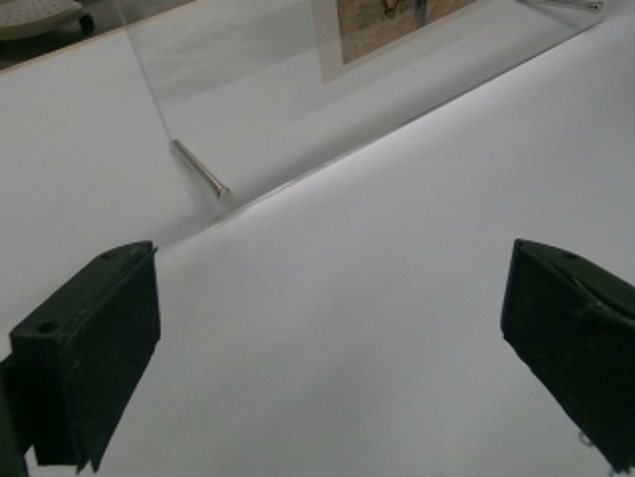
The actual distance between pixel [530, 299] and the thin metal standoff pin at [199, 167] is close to 0.191 meters.
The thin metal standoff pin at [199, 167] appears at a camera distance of 0.238 meters.
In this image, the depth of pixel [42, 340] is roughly 0.059 meters.
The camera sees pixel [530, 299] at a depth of 0.091 meters.
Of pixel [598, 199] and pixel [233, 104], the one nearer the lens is pixel [598, 199].
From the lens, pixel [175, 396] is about 0.162 meters away.
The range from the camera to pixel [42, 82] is 0.294 meters.
